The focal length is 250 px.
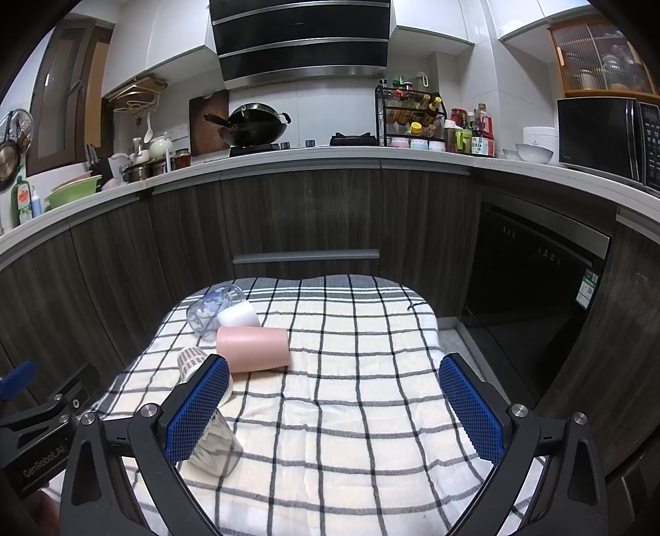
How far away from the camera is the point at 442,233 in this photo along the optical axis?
92.7cm

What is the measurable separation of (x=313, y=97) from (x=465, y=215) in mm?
1034

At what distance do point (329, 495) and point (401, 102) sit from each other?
55.74 inches

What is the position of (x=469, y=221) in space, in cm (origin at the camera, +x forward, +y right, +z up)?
(89.7, 54.8, 25.1)

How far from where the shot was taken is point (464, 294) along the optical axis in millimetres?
1039

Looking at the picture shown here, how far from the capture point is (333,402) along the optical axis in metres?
0.314

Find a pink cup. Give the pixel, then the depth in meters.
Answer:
[253, 349], 0.342 meters

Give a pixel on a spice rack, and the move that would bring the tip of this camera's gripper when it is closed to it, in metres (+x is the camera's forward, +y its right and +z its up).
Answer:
(411, 118), offset (0.942, 0.402, 0.895)

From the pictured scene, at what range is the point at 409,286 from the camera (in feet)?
3.403

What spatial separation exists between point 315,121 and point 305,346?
1.288 m

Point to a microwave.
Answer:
(606, 138)

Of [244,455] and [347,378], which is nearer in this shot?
[244,455]

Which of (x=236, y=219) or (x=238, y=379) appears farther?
(x=236, y=219)

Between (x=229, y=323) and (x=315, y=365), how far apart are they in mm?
158

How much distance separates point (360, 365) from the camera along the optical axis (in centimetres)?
38.0

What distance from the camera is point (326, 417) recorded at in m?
0.294

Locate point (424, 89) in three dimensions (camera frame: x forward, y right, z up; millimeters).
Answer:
(999, 485, 1039)

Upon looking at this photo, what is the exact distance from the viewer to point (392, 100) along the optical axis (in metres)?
0.997

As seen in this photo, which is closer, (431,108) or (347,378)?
(347,378)

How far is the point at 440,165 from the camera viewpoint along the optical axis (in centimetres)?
80.5
